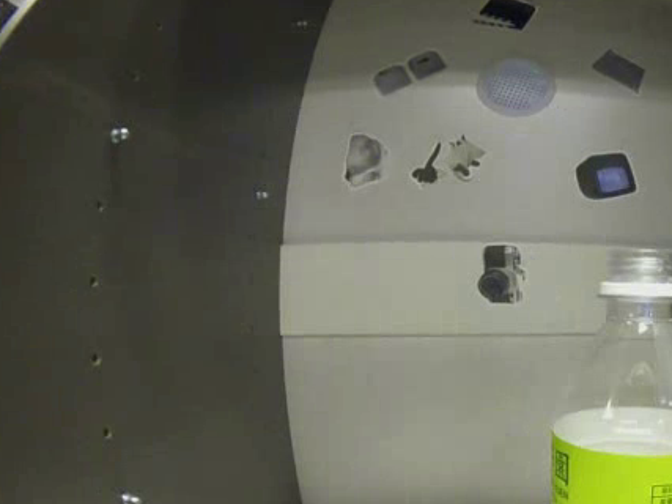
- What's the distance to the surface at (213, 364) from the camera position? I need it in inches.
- Looks like 11.3in.
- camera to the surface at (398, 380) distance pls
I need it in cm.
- I'd say 35.8cm.
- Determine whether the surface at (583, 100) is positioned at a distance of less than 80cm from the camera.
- Yes.
